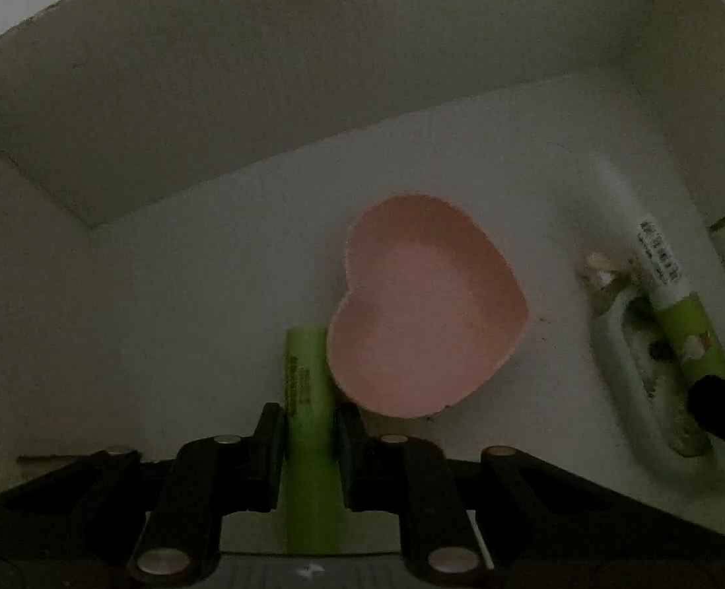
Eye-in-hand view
### Locate a green stick with one point. It may not be in the frame, in which case answer "not visible".
(309, 372)

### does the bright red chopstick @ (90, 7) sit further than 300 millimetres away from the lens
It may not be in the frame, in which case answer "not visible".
not visible

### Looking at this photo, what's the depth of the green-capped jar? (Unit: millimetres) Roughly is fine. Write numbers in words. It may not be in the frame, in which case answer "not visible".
not visible

### Estimate the distance that separates the white-and-green tube @ (671, 300) and point (676, 12). (Unit: millimetres) Roughly is fine. Write numbers in words. It may not be in the frame, in which case answer "not visible".
One hundred nineteen millimetres

